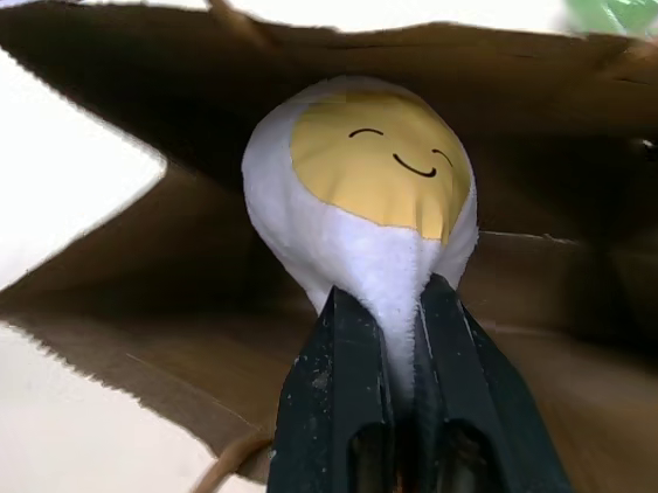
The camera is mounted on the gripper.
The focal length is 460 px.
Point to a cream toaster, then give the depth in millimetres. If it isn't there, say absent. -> absent
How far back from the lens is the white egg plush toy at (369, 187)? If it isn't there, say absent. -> 81 mm.
